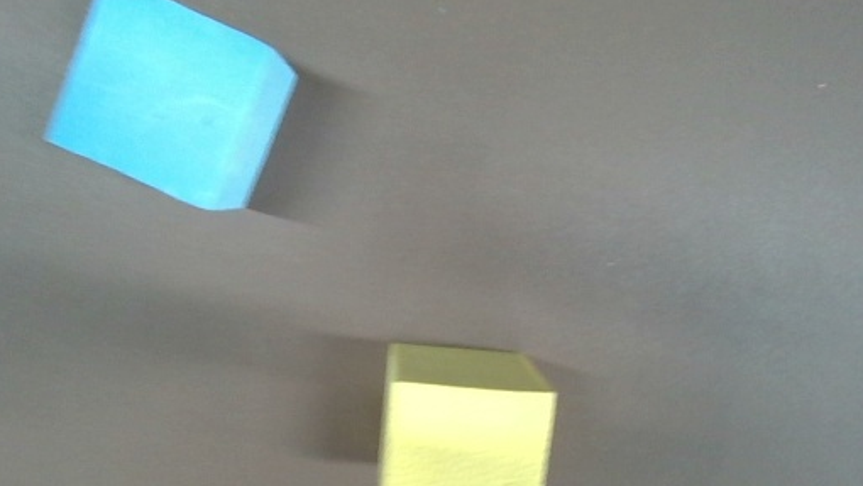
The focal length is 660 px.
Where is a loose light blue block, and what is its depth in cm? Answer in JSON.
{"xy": [168, 88], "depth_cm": 22.0}
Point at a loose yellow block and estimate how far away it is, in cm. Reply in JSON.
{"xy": [467, 442], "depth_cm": 24.5}
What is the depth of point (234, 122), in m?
0.223
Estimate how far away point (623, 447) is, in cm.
31.4
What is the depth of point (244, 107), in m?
0.222
